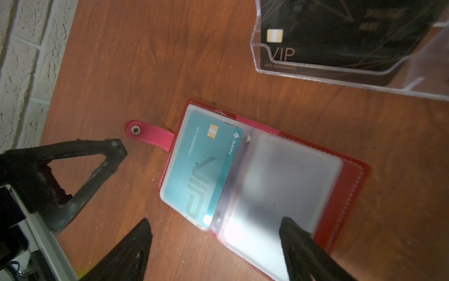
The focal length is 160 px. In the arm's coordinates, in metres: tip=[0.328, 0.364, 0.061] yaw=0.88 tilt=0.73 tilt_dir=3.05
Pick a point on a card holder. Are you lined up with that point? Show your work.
Card holder: at (349, 179)
Going straight down, the gripper lands at: (235, 207)
Gap right in the image ≈ 0.078 m
Gap up in the image ≈ 0.025 m
Image right, in the arm's axes = (cos(yaw), sin(yaw)) = (cos(0.88), sin(0.88)) = (0.637, 0.771)
Image up, in the arm's axes = (-sin(yaw), cos(yaw)) = (-0.771, 0.637)
Move = gap right × image right + gap up × image up = 0.078 × (0.637, 0.771) + 0.025 × (-0.771, 0.637) = (0.030, 0.076) m
New position = tip + move = (0.328, 0.364) + (0.030, 0.076) = (0.358, 0.440) m
Distance to move = √(0.030² + 0.076²) = 0.082 m
Lined up (within 0.02 m)? 0.082 ≥ 0.02, so no
